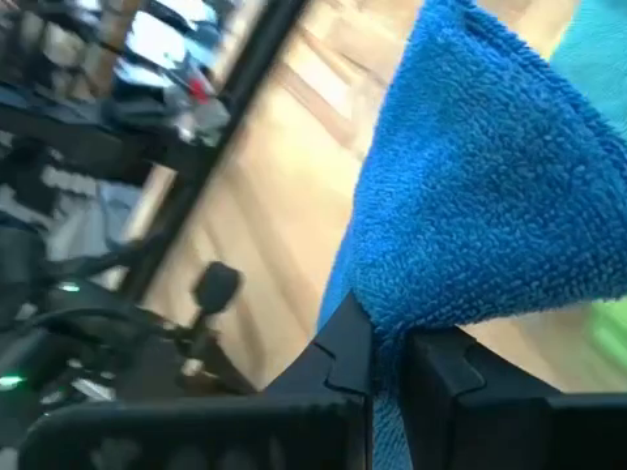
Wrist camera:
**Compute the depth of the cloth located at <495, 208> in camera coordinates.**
about 8.6cm

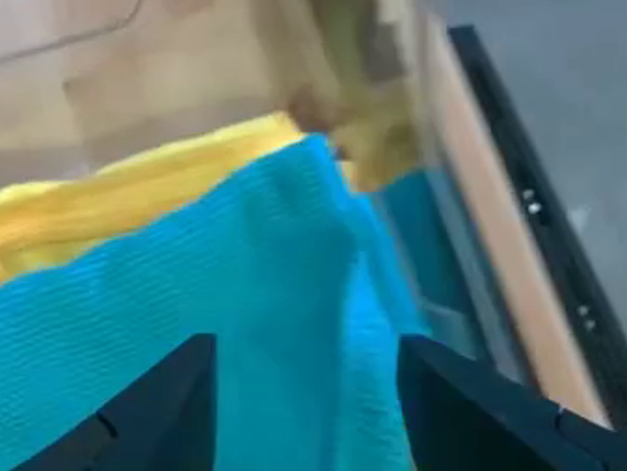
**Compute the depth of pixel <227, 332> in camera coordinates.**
about 14.4cm

